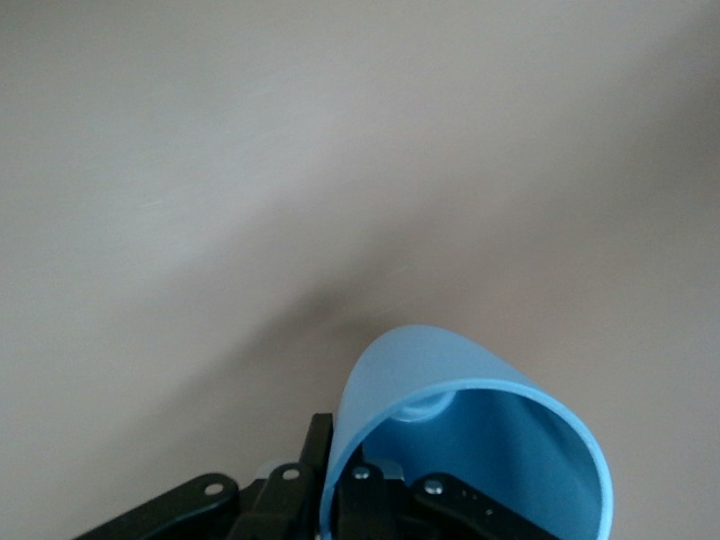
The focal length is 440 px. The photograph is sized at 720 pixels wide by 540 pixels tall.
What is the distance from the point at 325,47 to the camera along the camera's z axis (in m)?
0.294

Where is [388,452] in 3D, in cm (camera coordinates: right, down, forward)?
(1.2, 8.6, 21.1)

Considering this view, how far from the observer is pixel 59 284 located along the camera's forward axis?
0.283 metres

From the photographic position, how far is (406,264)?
0.329 meters

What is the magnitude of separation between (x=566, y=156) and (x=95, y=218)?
345 millimetres

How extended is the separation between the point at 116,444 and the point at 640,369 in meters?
0.434

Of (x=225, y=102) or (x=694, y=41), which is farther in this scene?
(x=694, y=41)

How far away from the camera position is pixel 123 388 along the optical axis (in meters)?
0.302

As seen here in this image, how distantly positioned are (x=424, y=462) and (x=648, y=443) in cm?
31.8

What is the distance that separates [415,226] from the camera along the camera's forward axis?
0.326m

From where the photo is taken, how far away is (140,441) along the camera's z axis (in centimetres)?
30.9

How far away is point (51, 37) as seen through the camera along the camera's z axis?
26.2 cm

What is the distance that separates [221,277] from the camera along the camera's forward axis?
30.3 cm

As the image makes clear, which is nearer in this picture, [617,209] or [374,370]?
[374,370]

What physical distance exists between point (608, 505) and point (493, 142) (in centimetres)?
26.5

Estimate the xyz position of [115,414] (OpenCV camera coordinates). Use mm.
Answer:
(-174, 98, 303)

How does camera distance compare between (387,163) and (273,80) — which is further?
(387,163)

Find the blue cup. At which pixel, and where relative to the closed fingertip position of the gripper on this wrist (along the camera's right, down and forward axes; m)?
[446,376], offset (0.036, -0.031, -0.030)
